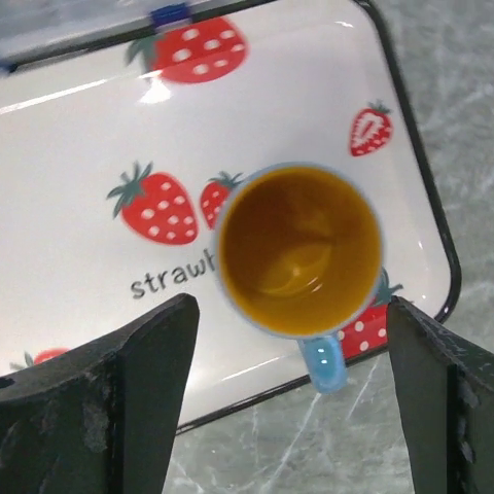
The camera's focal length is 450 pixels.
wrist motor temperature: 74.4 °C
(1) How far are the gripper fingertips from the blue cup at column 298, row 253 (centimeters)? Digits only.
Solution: 16.5
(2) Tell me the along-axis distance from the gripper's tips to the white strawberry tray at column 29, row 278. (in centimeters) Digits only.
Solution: 9.2
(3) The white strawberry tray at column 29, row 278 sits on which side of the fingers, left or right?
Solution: left
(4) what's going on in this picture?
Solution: a gripper is reaching over a cup that sits on a patterned tray, with a grey marbled surface underneath.
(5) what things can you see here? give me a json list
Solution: ["cup", "tray", "gripper fingers", "grey marbled surface", "clear plastic item"]
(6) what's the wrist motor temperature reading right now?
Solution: the wrist motor is reading 74.4 °c.
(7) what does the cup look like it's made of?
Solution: it looks like glazed ceramic, though it could be plastic.
